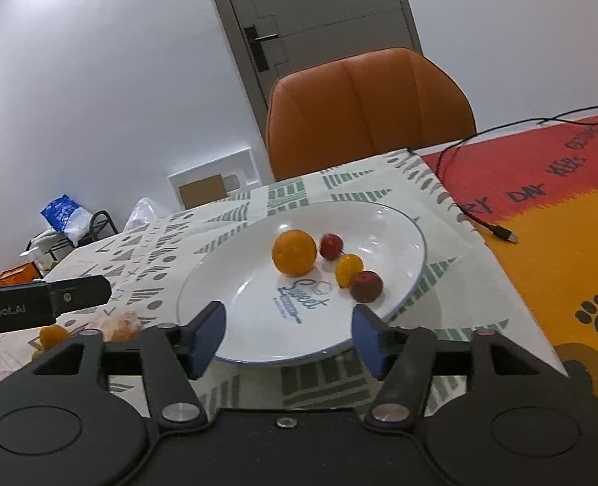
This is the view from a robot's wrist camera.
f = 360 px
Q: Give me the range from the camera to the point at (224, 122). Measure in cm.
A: 169.0 cm
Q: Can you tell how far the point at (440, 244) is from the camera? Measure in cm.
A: 30.7 cm
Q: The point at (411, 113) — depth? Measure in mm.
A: 769 mm
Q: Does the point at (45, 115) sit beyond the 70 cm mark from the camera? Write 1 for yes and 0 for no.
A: 1
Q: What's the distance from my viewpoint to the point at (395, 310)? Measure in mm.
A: 213 mm
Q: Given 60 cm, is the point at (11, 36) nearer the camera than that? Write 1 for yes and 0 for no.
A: 0
